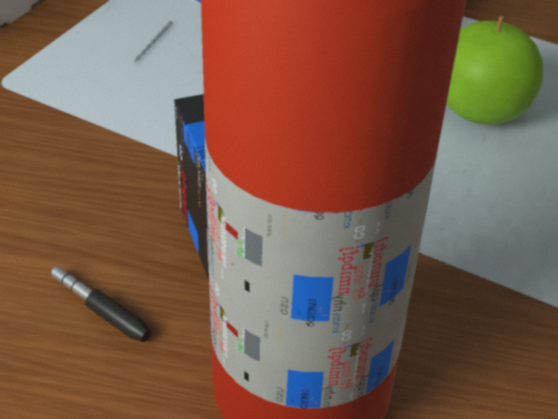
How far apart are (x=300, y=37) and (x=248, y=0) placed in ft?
0.061

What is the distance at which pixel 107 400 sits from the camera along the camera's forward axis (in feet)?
1.462

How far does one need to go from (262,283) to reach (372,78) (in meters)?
0.103

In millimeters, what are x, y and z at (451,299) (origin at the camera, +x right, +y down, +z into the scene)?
(93, 49, 499)

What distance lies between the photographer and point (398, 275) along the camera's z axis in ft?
1.181

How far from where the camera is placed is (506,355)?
1.550ft

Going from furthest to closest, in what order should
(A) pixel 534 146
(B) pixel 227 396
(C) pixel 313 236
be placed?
1. (A) pixel 534 146
2. (B) pixel 227 396
3. (C) pixel 313 236

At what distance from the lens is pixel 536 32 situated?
697mm

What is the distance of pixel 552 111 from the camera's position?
2.051 feet

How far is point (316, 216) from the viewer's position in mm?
320

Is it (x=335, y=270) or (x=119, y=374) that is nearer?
(x=335, y=270)

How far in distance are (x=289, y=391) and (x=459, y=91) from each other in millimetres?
266

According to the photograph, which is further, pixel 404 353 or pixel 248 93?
pixel 404 353

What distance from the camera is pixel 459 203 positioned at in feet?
1.821

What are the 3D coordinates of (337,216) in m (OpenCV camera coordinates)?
(0.020, 0.003, 0.321)

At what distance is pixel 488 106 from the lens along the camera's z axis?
1.898 feet

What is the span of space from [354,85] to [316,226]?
2.37 inches

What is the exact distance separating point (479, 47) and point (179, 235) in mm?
219

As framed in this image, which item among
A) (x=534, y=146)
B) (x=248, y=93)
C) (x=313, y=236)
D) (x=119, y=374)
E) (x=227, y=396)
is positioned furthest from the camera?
(x=534, y=146)

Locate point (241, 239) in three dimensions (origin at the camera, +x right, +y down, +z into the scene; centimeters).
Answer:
(-1.4, 1.1, 34.4)

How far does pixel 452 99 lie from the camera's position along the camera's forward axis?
1.934ft

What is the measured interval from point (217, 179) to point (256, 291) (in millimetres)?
48

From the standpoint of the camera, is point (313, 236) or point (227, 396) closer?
point (313, 236)
